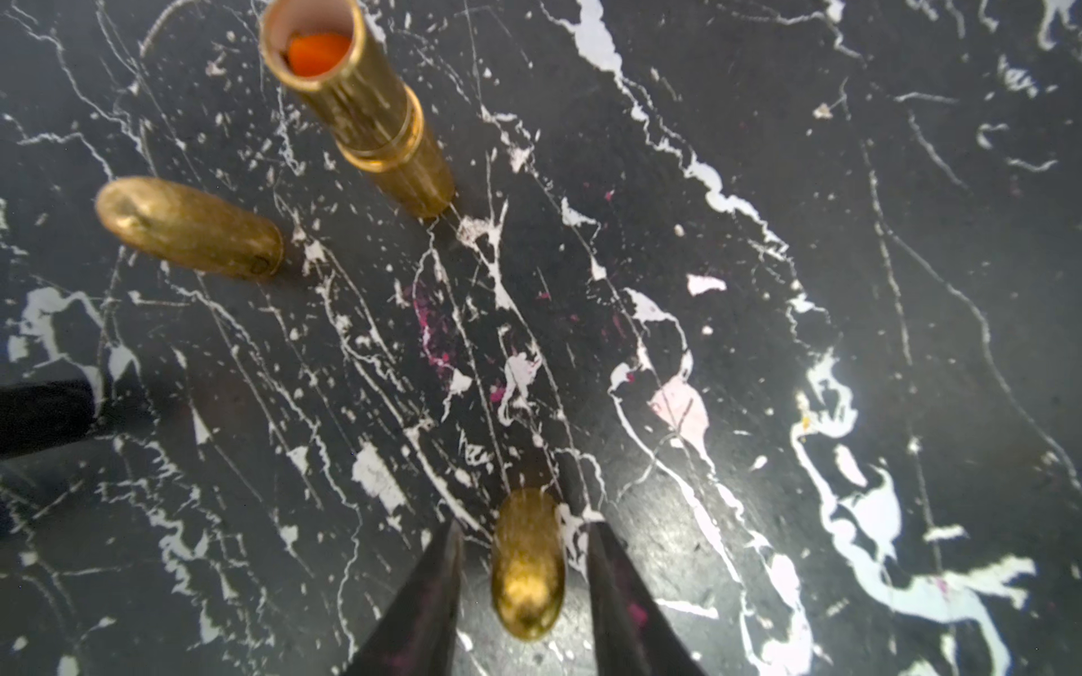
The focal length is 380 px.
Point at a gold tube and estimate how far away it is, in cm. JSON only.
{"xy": [167, 219], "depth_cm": 8.5}
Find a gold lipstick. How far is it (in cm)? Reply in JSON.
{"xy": [527, 550], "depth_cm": 8.2}
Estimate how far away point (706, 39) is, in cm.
11.2
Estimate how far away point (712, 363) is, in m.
0.109
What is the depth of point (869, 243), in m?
0.109
